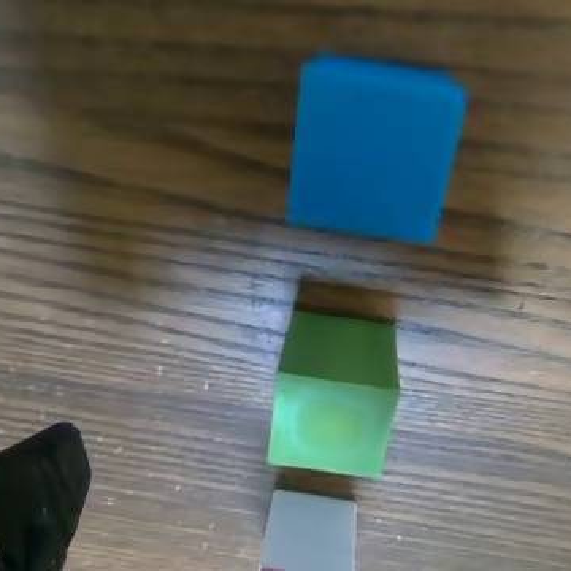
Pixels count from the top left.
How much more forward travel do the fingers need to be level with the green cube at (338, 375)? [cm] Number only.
1.4
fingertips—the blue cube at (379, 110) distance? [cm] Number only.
6.2
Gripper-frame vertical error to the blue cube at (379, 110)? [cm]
up: 6.0
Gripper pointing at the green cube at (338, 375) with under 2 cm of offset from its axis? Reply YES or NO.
YES.
